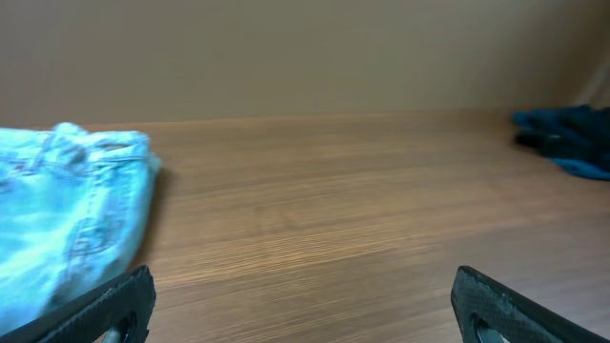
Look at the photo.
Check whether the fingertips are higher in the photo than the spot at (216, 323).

Yes

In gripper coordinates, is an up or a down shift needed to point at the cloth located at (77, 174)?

Down

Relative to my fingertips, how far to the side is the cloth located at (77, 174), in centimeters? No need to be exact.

Left: 25 cm

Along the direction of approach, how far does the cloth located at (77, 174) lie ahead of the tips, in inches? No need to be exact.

9 in

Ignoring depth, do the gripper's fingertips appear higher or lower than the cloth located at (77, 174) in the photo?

Lower

